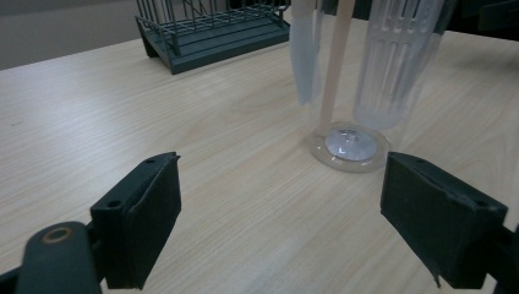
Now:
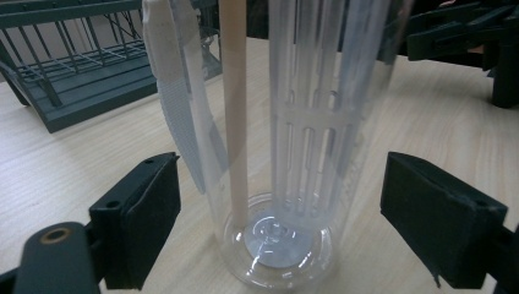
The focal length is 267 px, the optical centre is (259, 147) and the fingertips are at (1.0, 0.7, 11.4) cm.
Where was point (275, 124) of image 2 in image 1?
[370, 43]
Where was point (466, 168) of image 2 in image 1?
[515, 128]
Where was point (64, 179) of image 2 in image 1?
[184, 104]
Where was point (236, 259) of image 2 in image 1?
[320, 153]
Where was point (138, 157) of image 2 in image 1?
[240, 94]
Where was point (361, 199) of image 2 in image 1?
[416, 132]
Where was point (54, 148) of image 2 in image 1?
[177, 84]
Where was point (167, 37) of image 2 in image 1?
out of view
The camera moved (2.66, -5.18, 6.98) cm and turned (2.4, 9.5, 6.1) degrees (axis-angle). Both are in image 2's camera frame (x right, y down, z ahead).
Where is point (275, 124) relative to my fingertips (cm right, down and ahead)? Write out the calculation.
Same point in image 1: (370, 43)
Lens distortion: small
Without the rotation = (370, 43) rotated by (-2.4, -9.5, -6.1) degrees = (310, 52)
Shift in y = 52 - 124 = -72 px
Pixels from centre = 52 - 147 = -95 px
Depth = (focal length · move down - pixels from centre · move ahead) / shift = (267 · (-5.18) - (-95) · 6.98) / (-72) = (-1383.06 - (-663.1)) / (-72) = -719.96 / (-72) = 10.0 cm
Right of the camera = (x - centre x) · depth / focal length = (275 - 259) · 10.0 / 267 = 0.6 cm
Down from the camera = (y - centre y) · depth / focal length = (124 - 147) · 10.0 / 267 = -0.9 cm
From the fingertips = (right, down, depth) - fingertips = (0.6, -0.9, 10.0) - (1.0, 0.7, 11.4) = (-0.4, -1.6, -1.4) cm
Between the fingers? no
